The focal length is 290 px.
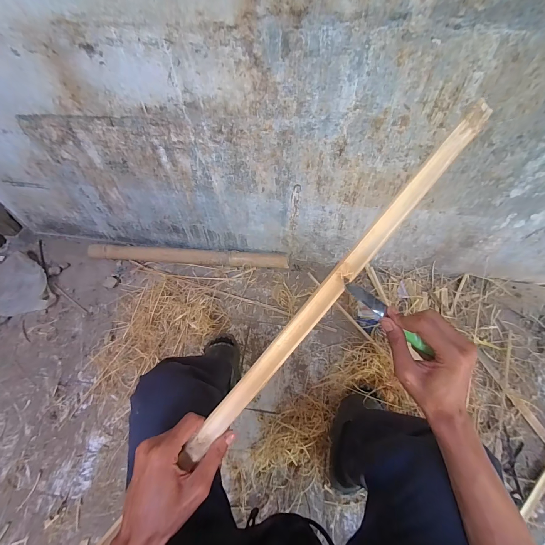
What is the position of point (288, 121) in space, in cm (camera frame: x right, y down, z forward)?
(4.3, -40.2, 76.6)

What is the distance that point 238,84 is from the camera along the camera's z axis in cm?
70.8

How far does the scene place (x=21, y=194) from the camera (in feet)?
4.025

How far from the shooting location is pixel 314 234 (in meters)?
1.122

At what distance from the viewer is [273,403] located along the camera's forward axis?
960 millimetres

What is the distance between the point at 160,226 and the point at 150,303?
34.9cm

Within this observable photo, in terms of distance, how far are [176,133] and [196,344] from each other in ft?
2.299

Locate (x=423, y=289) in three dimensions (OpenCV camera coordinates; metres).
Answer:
(0.607, 0.067, 1.154)

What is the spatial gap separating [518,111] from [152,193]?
1100 millimetres

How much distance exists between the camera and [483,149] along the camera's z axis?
0.754 metres

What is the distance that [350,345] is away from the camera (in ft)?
3.376

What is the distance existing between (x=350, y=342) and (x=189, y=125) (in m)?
0.878

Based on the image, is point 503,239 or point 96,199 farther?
point 96,199

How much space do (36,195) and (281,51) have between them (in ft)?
3.739

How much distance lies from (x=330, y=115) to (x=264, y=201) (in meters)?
0.369

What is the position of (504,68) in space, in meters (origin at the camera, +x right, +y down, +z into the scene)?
(0.490, -0.431, 0.606)

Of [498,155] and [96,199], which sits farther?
[96,199]

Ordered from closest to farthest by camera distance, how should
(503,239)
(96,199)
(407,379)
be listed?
(407,379) → (503,239) → (96,199)

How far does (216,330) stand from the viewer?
109.0 cm

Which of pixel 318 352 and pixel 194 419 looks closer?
pixel 194 419

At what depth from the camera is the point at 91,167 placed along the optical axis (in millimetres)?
1011

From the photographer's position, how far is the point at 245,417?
3.085ft

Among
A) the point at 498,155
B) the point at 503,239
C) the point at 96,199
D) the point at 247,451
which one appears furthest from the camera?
the point at 96,199
